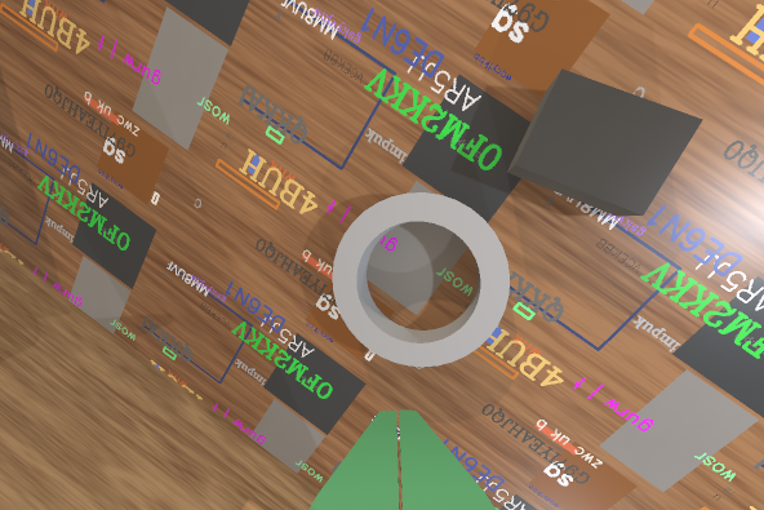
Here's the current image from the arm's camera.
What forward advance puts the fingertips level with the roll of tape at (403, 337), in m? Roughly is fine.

Around 0.11 metres.

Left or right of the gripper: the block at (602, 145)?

Right.

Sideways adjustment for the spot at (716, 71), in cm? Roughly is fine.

Right 17 centimetres.

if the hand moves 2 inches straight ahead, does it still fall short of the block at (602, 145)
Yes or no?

Yes.

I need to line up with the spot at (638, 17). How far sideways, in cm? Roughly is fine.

Right 13 centimetres.

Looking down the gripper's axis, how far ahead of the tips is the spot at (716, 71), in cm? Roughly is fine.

Around 11 centimetres.

